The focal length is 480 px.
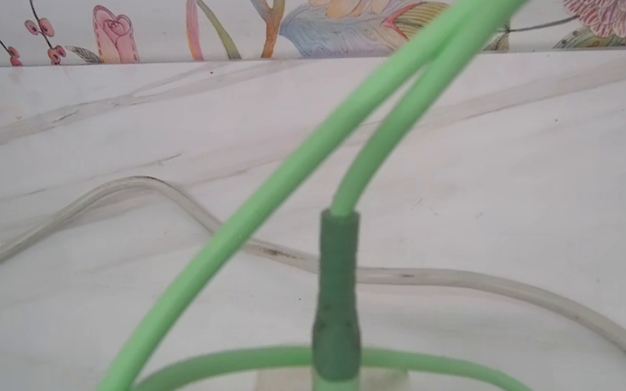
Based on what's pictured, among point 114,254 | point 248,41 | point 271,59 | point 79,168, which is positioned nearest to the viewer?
point 114,254

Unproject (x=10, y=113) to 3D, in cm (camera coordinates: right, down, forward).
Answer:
(-25.1, -6.1, 41.6)

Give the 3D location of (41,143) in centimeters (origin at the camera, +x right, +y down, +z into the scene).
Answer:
(-20.1, -3.4, 36.9)

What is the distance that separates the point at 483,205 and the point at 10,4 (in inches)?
19.30

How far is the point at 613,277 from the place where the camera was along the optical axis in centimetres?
19.6

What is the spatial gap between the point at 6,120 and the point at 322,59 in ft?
0.860

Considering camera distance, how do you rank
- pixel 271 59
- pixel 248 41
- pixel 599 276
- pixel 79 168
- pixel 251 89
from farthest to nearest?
pixel 248 41 → pixel 271 59 → pixel 251 89 → pixel 79 168 → pixel 599 276

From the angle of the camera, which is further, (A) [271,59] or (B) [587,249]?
(A) [271,59]

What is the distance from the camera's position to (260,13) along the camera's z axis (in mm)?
418

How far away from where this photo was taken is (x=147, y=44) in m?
0.472

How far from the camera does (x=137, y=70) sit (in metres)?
0.428

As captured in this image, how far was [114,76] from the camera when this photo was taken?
42.8 centimetres

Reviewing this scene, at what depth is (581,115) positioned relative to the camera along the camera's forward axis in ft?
0.904

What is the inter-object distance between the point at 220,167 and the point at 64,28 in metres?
0.293

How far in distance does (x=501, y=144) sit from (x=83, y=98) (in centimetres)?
33.1

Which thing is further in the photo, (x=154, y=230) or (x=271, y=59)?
(x=271, y=59)

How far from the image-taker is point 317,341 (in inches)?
2.53

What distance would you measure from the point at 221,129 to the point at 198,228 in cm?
9.2

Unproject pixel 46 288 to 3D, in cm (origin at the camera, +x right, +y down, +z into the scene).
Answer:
(-13.9, 4.6, 25.4)

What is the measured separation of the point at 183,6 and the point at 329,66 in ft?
0.508

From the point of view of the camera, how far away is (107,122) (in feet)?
1.230

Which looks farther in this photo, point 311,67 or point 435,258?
point 311,67

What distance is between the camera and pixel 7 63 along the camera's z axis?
545 mm
